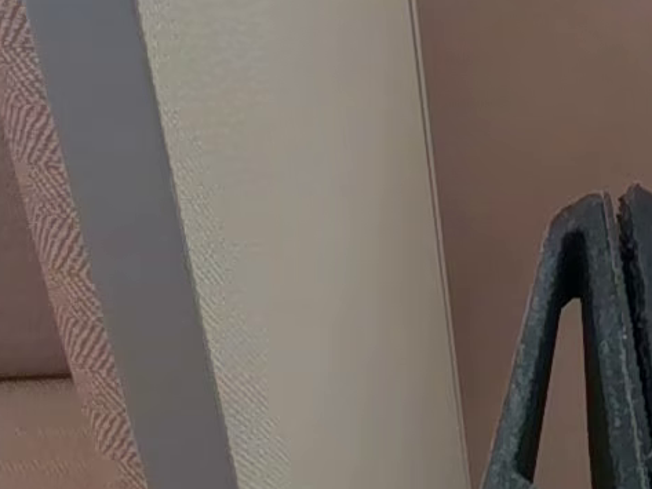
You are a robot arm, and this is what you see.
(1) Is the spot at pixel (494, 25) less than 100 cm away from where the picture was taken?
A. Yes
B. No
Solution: A
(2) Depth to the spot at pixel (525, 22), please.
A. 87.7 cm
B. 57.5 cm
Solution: B
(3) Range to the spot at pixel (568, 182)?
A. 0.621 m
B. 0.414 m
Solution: A
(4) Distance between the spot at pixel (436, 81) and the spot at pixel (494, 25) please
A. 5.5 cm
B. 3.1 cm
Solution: A
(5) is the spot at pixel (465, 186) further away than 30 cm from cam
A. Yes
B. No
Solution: A
